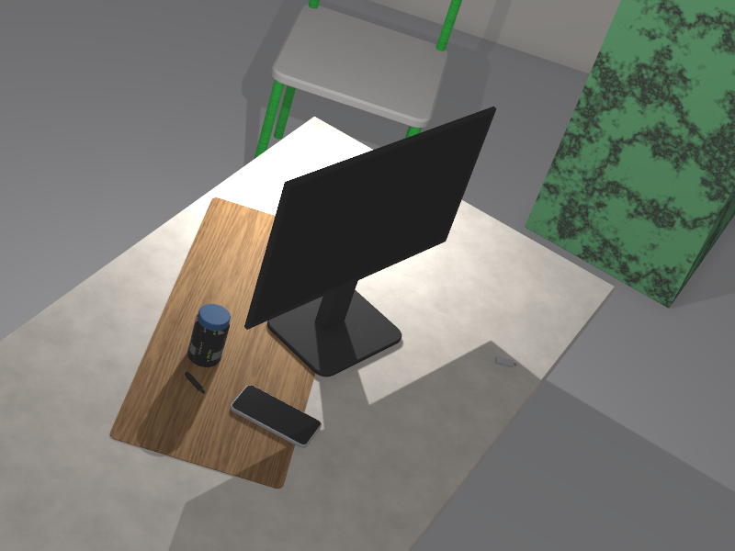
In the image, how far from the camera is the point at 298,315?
260.4cm

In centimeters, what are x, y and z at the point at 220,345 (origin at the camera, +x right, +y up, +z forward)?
(-25.4, -12.1, 242.4)

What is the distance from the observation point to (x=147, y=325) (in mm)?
2498

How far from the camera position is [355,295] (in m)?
2.690

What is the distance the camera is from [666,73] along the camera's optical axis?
3785 millimetres

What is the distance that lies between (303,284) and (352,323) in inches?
9.71

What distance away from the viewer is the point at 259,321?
2.380 m

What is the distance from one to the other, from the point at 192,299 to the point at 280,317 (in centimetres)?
16.4

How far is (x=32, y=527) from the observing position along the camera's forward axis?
210.9 centimetres

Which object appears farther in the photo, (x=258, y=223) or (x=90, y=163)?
(x=90, y=163)

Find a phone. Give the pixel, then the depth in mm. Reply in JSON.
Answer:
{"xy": [276, 416], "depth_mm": 2398}

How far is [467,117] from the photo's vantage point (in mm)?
2455

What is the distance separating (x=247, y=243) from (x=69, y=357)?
486 millimetres

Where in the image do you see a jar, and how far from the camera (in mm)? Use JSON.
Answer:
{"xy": [209, 335], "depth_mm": 2398}

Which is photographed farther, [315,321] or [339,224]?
[315,321]

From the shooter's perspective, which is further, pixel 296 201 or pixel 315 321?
pixel 315 321

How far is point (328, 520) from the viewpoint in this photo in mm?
2268

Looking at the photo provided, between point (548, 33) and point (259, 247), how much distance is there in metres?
2.555

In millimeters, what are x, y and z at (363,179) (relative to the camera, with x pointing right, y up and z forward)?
(-7, 158, 2326)
